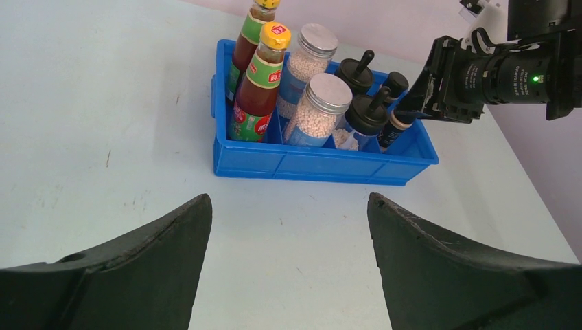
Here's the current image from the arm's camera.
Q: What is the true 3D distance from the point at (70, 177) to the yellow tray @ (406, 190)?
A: I'd need a view that shows the yellow tray, and this one doesn't.
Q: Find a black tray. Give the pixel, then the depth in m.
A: I can't tell, because I don't see any black tray.
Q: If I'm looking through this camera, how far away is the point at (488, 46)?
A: It's 0.361 meters away.
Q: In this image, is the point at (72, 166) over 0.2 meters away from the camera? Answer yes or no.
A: yes
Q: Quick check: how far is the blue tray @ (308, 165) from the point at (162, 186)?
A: approx 0.198 meters
